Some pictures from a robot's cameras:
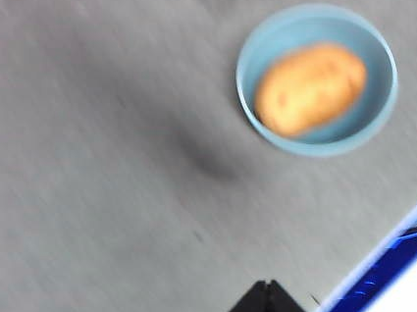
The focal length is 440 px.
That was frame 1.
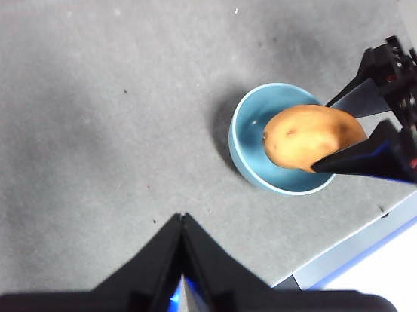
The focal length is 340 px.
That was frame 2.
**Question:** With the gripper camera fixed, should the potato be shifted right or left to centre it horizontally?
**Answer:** left

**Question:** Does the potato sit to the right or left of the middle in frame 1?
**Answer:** right

